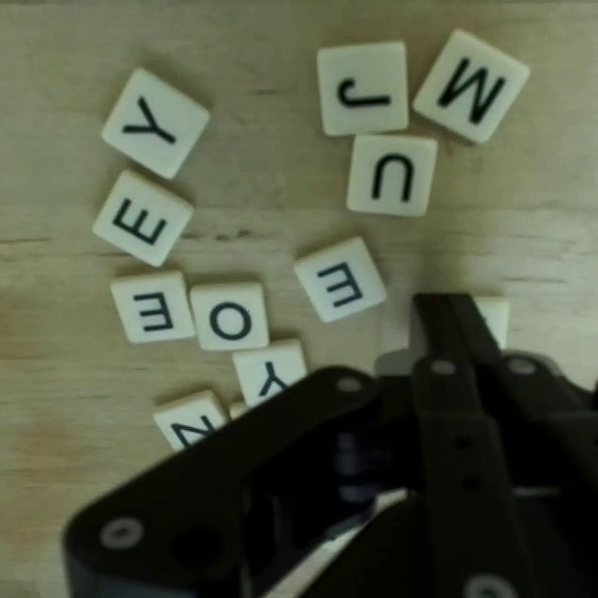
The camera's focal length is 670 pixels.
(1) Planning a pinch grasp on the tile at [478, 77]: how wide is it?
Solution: Approximately 1.9 cm
